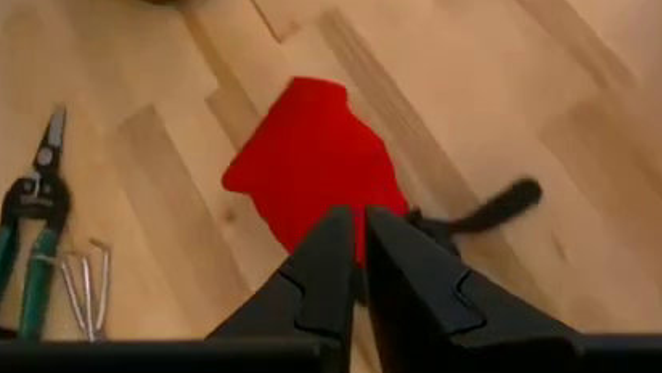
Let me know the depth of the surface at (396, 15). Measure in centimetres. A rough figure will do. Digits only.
30
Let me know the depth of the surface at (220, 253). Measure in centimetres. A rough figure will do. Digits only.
30
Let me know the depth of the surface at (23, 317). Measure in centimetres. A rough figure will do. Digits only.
31
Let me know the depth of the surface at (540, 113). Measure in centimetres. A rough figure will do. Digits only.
27
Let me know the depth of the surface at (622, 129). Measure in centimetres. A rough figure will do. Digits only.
26
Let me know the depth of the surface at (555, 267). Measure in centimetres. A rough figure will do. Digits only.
26
